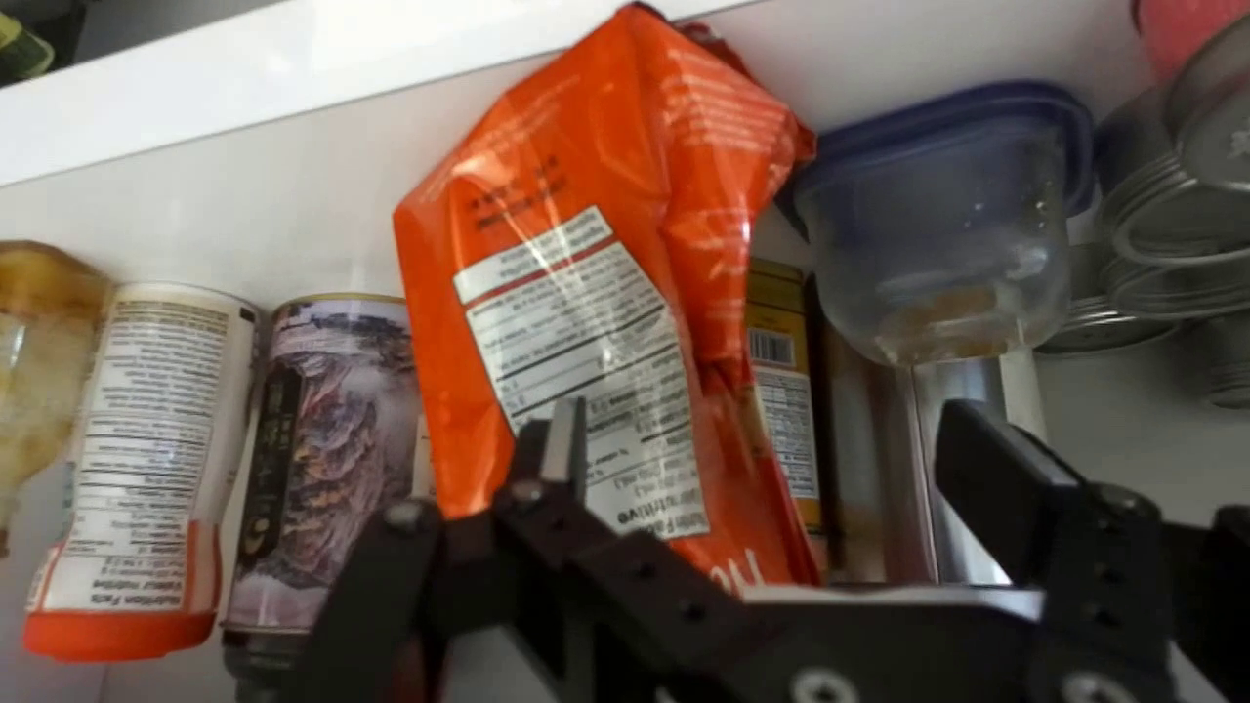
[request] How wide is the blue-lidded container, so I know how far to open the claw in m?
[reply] 0.077
